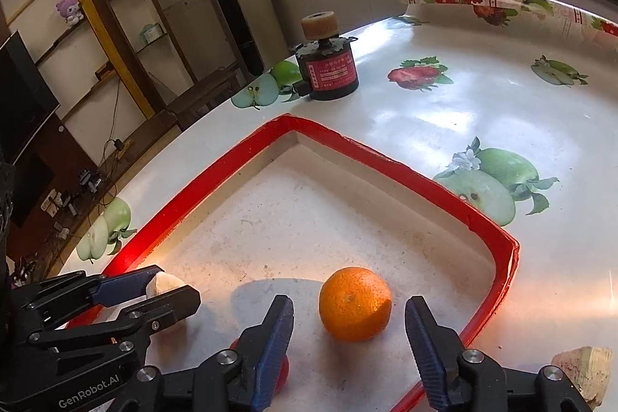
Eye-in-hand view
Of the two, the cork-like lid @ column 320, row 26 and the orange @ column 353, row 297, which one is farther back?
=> The cork-like lid
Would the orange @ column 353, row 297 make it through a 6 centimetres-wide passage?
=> Yes
